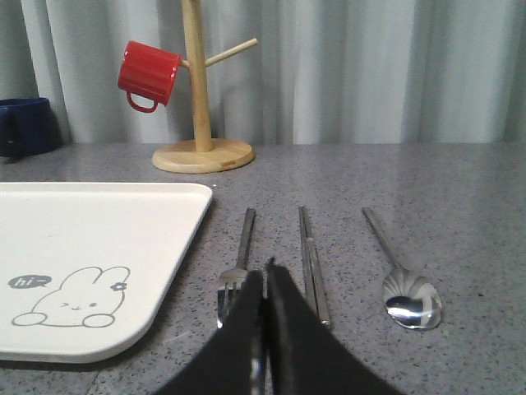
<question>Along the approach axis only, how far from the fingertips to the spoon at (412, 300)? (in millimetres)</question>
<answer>131 millimetres from the fingertips.</answer>
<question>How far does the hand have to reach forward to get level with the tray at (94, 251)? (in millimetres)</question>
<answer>206 millimetres or so.</answer>
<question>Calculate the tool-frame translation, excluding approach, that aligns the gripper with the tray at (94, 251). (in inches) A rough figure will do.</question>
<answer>Go 6 inches left and 4 inches down.</answer>
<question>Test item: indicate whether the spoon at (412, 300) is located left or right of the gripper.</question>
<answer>right</answer>
